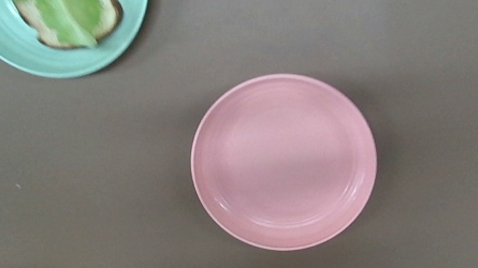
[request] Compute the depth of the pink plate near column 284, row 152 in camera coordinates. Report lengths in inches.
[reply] 18.0
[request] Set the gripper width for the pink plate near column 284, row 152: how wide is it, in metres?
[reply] 0.194
